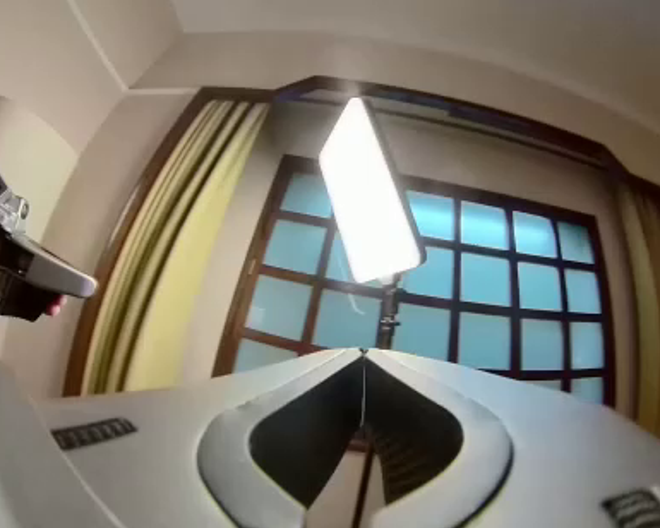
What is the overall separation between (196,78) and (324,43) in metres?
0.889

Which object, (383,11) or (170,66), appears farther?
(170,66)

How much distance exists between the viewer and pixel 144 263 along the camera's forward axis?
91.3 centimetres

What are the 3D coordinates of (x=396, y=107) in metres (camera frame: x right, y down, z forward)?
(0.380, -0.914, 1.295)

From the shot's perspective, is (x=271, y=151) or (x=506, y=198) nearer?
(x=506, y=198)

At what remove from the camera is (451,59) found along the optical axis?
3.787ft

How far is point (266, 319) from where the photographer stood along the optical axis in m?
1.066

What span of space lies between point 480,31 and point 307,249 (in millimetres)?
1547

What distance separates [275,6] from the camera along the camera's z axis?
1.057m

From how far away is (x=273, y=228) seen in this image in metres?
1.202

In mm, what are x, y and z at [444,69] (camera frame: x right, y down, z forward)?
(680, -1165, 1183)

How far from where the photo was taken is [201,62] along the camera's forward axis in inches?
56.31

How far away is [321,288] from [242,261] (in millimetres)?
350

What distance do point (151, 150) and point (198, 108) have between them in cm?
33.2

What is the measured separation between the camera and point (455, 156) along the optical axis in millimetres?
1219

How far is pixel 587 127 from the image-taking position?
0.989 m

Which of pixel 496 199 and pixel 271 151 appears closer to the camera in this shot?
pixel 496 199
